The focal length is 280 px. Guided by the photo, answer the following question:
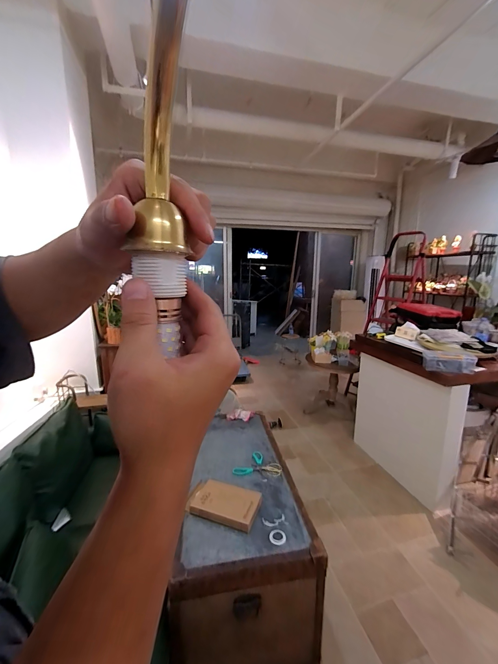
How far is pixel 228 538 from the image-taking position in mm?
950

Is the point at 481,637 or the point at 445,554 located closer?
the point at 481,637

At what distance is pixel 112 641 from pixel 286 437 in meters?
2.454

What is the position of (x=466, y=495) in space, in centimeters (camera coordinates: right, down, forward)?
(119.5, 89.8, 154.4)

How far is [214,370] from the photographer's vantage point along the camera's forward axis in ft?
0.599

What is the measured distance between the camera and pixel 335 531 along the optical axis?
1531 mm

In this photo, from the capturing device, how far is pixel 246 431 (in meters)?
1.618

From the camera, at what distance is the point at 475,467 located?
174.7cm

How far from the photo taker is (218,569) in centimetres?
85.6

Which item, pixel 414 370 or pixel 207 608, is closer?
pixel 207 608

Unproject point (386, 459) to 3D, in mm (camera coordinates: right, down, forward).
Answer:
(976, 901, 1990)

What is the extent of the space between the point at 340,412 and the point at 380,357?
0.954m

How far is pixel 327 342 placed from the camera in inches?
111.68

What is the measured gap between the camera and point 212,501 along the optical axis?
103.9 cm

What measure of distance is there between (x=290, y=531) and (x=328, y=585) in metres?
0.557

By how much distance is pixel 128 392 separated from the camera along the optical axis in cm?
16.0

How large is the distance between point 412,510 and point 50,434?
1937mm

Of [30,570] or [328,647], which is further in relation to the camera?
[328,647]

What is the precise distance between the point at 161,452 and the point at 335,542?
1.729 metres

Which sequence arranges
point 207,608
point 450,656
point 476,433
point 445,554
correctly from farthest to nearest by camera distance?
point 476,433, point 445,554, point 450,656, point 207,608

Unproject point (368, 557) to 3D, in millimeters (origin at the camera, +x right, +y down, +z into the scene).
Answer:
(592, 1114, 1386)

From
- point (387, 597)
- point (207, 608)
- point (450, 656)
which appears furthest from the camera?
point (387, 597)

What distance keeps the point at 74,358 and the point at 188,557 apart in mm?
1416
